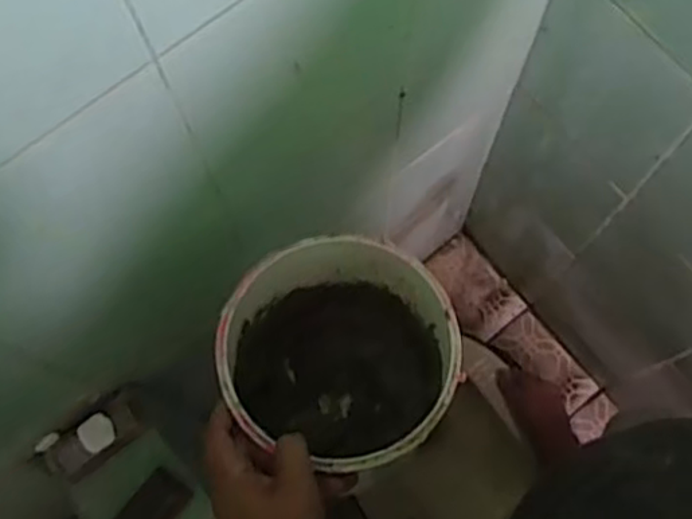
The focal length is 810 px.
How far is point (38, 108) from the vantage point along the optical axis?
448mm

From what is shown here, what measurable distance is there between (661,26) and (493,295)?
933mm

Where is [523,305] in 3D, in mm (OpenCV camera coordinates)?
(356, 93, 1619)

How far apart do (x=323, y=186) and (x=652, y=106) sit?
1.144 feet

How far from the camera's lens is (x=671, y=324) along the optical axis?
1153mm

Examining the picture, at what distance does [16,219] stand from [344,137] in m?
0.345

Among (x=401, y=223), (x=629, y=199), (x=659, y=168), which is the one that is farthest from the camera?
(x=401, y=223)

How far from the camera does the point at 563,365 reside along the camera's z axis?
1608 mm

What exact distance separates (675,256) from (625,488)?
579 mm

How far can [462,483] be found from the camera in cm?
157.1

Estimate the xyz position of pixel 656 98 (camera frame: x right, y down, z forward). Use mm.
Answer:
(313, -162, 809)

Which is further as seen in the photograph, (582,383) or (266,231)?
(582,383)

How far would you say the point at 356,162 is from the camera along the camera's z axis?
2.778ft

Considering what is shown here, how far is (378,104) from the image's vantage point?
2.528 ft

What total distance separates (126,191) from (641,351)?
96.9cm

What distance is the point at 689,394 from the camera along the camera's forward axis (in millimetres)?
1221

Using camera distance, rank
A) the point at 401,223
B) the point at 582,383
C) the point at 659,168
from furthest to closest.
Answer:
the point at 582,383 → the point at 401,223 → the point at 659,168

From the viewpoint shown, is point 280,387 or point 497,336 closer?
point 280,387

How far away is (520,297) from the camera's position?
1615 millimetres

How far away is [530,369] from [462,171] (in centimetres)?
54.7

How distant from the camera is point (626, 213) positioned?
1018mm

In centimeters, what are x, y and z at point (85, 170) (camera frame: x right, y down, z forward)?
(-17.3, -6.0, 54.8)

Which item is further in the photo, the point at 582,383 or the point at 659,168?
the point at 582,383
